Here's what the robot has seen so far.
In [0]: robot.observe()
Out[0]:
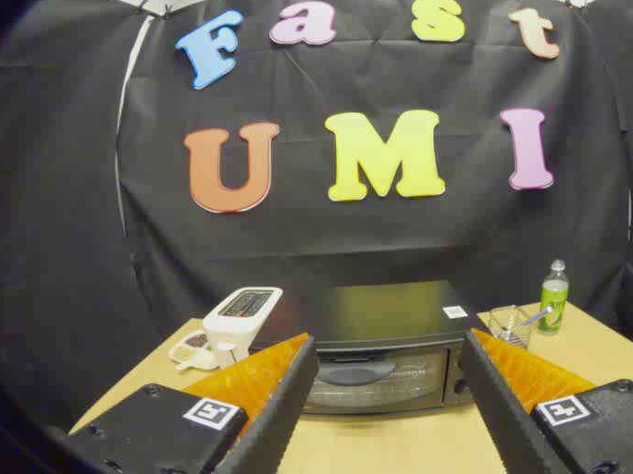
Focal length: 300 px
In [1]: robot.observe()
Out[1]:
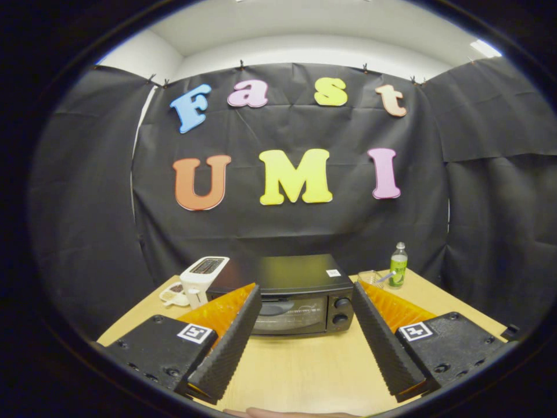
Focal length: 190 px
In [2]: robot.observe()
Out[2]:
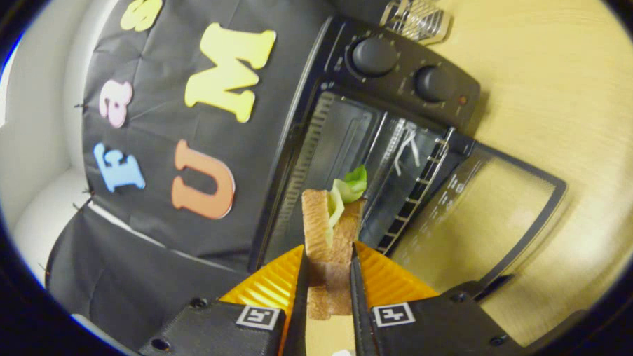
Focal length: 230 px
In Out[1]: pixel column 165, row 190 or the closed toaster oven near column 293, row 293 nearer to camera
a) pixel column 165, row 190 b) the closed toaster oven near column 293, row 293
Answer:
b) the closed toaster oven near column 293, row 293
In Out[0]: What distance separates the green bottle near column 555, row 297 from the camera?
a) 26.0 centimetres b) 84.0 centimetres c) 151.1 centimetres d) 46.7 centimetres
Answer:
d) 46.7 centimetres
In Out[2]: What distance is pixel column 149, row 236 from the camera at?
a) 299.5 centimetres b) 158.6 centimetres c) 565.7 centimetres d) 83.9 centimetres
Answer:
d) 83.9 centimetres
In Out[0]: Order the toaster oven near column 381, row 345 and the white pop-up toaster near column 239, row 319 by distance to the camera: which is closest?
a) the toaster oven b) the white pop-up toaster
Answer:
a) the toaster oven
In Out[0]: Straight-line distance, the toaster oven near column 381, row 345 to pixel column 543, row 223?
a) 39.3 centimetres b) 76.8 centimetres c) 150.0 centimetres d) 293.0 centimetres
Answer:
b) 76.8 centimetres
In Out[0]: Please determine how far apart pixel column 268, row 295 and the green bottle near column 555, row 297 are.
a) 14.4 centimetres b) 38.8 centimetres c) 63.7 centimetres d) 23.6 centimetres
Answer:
c) 63.7 centimetres
